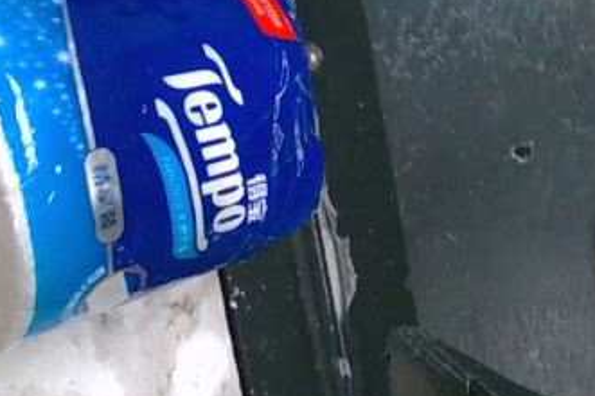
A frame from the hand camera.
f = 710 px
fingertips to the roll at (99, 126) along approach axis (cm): 5.8
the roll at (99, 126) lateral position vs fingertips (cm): left by 2.2
